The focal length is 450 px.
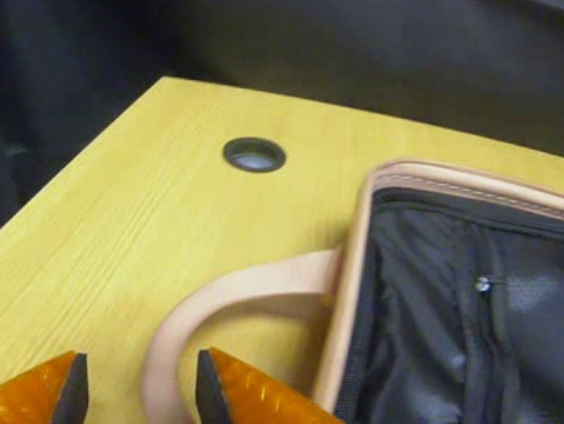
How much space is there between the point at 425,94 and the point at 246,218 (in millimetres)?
290

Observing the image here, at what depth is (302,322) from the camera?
0.673 ft

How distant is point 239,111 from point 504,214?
0.26m

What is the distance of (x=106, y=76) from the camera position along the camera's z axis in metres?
0.47

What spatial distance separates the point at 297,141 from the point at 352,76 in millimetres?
135

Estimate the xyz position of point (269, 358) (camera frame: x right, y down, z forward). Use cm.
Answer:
(-0.2, 7.3, 18.7)

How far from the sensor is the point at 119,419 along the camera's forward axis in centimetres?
14.7

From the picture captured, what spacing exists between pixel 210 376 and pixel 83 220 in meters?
0.15

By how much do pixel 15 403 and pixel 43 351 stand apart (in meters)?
0.07

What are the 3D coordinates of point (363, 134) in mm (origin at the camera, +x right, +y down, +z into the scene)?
(79, -80, 408)

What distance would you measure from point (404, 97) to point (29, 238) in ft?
1.29

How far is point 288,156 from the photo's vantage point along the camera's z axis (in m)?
0.34

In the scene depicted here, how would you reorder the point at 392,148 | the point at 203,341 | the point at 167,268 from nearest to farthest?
the point at 203,341 → the point at 167,268 → the point at 392,148

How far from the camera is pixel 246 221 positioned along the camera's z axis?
0.873 feet

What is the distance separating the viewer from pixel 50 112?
0.48 meters

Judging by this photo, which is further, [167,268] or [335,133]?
[335,133]

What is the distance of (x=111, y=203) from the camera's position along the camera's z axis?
0.823 feet

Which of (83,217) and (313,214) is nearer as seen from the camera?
(83,217)

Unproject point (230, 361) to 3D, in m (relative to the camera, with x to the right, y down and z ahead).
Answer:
(-0.014, 0.055, 0.137)

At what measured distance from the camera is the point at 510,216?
0.796 feet

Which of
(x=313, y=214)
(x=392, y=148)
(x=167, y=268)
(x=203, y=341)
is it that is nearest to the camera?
(x=203, y=341)

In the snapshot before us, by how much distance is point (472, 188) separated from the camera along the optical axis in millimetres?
244
